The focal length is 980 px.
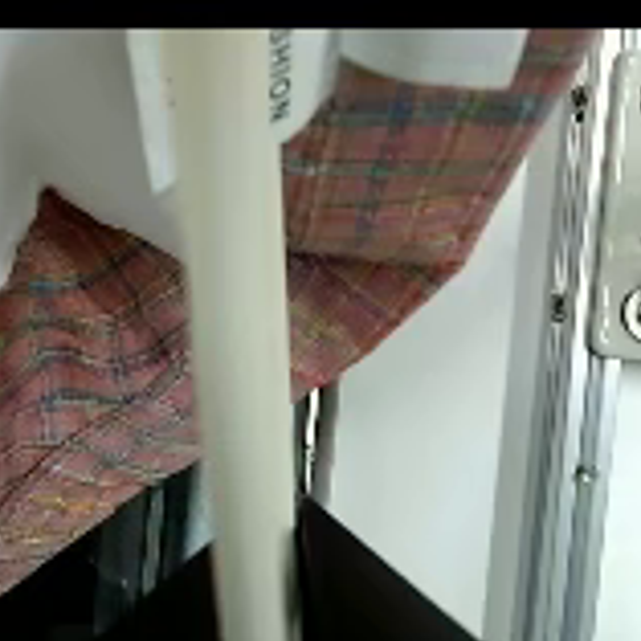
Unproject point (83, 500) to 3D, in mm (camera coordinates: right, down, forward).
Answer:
(-65, 50, 265)

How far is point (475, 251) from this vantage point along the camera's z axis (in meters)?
0.321

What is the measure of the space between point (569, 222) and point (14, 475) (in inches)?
7.65

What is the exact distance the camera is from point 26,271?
0.261 m

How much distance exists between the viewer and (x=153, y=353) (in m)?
0.273

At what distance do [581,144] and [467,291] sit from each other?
0.062m

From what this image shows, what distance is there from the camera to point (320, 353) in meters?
0.288

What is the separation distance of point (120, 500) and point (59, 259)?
6.9 centimetres

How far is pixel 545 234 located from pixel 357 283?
78 mm

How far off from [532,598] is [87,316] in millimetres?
178

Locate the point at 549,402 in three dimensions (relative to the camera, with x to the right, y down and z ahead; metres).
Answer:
(0.076, 0.027, 0.333)

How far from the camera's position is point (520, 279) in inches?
12.88

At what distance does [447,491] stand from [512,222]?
0.090m

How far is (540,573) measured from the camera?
1.092 ft

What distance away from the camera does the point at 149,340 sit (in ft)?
0.893

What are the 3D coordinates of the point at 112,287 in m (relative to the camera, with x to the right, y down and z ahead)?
(-0.057, -0.009, 0.269)

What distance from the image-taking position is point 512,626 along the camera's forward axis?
1.083 ft

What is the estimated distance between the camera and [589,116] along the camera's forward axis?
1.083ft
